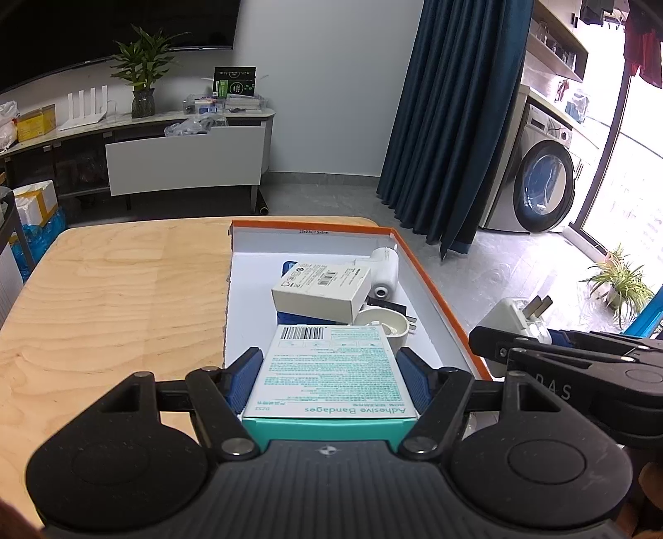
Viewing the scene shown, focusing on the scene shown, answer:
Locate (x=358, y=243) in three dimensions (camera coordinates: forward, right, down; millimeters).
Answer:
(433, 39, -55)

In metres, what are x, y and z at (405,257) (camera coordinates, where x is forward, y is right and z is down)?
(0.401, 0.100, -0.034)

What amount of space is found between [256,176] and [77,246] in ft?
2.753

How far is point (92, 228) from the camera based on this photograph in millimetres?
407

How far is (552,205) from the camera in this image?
130.5 centimetres

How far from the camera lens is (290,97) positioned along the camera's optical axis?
1.350 m

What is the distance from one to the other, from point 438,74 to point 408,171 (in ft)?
1.661

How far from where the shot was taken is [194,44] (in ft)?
3.150

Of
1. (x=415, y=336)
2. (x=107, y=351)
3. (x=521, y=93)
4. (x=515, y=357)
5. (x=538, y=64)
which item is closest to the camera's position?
(x=515, y=357)

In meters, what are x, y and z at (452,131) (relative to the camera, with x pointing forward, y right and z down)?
(1.120, 0.515, -0.641)

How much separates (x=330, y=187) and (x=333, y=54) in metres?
0.772

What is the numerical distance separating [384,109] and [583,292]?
160.3 centimetres

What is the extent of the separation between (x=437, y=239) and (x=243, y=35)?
53.16 inches

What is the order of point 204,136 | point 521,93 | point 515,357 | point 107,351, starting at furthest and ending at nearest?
1. point 521,93
2. point 204,136
3. point 107,351
4. point 515,357

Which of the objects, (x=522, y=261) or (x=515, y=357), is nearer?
(x=515, y=357)

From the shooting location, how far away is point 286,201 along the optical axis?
148.5 cm

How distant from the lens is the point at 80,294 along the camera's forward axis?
0.292 meters

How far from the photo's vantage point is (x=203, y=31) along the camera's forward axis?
0.930m

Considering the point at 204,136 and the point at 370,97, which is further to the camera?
the point at 370,97

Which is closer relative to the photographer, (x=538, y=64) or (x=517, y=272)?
(x=517, y=272)

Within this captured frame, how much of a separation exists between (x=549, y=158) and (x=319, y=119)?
1.232 meters

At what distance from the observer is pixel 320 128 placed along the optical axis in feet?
4.967

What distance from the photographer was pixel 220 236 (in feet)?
1.437
